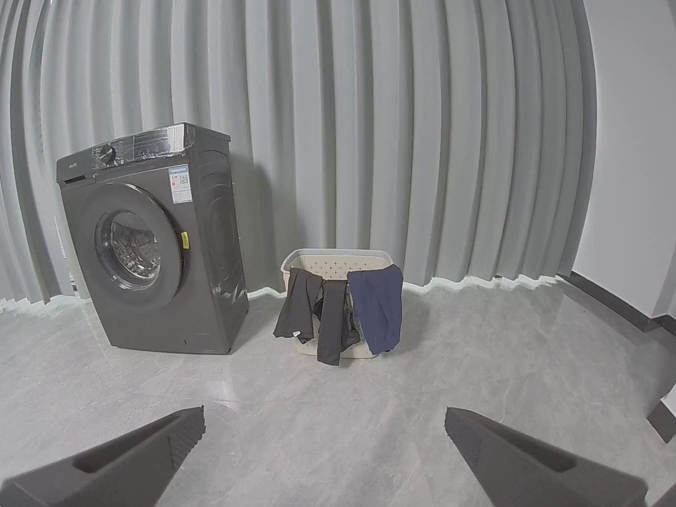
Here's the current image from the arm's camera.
Tell me how wide the blue cloth @ <376, 289> is.
[a] 10.2 centimeters [b] 20.7 centimeters [c] 29.6 centimeters [d] 14.5 centimeters
[d]
Distance of the dark garment @ <303, 295> relative to the basket @ <330, 263>?
[a] 28.9 centimeters [b] 13.8 centimeters
[a]
Checking: how far is the machine @ <149, 201> from the blue cloth @ <376, 289>?
[a] 20.6 centimeters [b] 73.2 centimeters [c] 31.4 centimeters [d] 47.9 centimeters
[b]
